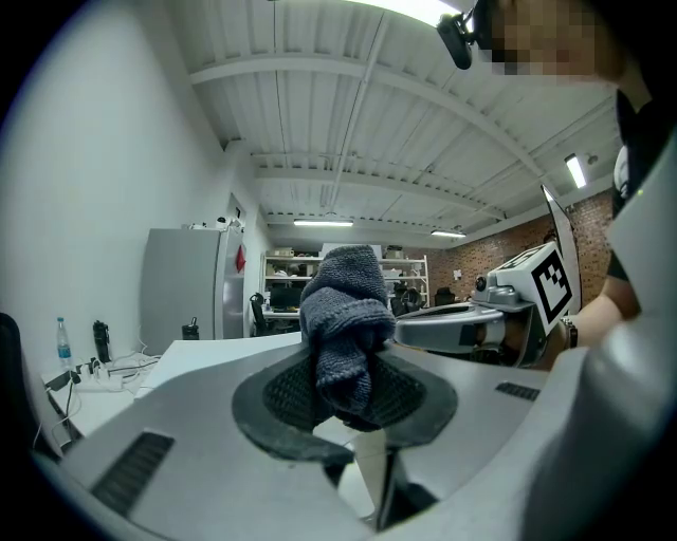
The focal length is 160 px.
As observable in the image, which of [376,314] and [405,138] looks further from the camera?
[405,138]

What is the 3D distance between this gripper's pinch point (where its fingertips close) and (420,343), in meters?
0.071

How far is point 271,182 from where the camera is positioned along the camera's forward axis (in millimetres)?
2385

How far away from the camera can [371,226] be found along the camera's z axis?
389.6 centimetres

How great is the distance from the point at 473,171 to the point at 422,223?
7.044 feet

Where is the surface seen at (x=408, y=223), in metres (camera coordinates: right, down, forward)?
(1.861, -1.111, 4.026)

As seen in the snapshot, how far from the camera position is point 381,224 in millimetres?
3925

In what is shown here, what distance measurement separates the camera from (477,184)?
2.132 metres

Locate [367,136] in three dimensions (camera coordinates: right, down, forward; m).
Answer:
(0.333, -1.520, 1.585)

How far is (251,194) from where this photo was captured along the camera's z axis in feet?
6.338

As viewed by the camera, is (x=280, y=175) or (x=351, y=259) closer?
(x=351, y=259)

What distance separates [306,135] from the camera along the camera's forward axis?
62.05 inches

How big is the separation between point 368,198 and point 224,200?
245.8cm

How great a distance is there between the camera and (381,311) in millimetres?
86

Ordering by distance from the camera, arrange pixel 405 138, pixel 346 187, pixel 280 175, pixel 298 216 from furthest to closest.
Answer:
1. pixel 298 216
2. pixel 346 187
3. pixel 280 175
4. pixel 405 138

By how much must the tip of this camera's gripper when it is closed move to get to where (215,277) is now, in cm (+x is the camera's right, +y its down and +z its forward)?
(-66.4, 1.4, 61.1)

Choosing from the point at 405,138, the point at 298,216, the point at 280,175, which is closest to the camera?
the point at 405,138

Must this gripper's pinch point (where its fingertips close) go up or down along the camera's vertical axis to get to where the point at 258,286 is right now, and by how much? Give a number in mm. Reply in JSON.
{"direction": "down", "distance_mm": 391}

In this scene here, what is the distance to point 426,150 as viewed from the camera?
1.680 m

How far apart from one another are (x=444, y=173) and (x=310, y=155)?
2.060m

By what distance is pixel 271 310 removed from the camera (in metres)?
2.857

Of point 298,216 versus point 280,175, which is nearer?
point 280,175

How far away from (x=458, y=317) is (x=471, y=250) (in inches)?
210.44

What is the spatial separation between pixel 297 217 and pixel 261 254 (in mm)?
1195

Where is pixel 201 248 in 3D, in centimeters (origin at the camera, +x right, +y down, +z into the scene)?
(-75.1, -8.7, 71.1)

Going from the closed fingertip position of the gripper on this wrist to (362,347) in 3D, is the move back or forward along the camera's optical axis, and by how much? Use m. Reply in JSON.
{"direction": "back", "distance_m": 0.027}

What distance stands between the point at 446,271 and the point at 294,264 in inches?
184.59
